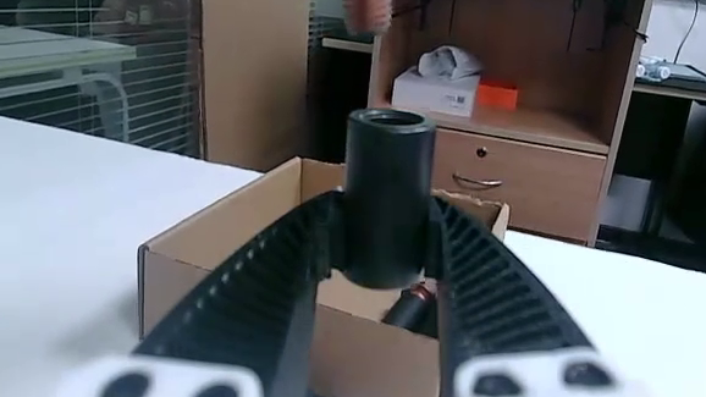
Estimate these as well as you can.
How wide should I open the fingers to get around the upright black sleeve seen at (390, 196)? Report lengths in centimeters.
2 centimeters
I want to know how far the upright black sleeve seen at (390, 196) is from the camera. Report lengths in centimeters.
12 centimeters
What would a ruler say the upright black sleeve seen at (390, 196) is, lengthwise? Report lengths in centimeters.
4 centimeters
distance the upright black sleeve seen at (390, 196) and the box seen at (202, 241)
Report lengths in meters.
0.21 meters
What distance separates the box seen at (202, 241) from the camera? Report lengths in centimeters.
30 centimeters
